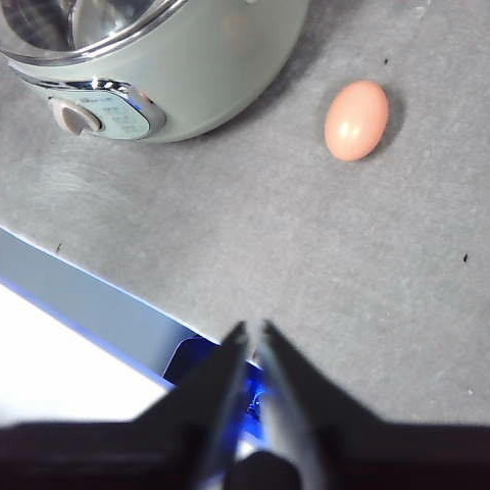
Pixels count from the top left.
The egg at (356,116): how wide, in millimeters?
About 41 millimeters, judging by the image.
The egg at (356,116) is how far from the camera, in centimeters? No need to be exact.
Depth: 32 centimeters.
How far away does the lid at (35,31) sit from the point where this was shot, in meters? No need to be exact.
0.37 meters from the camera.
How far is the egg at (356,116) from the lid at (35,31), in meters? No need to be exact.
I'd say 0.26 meters.
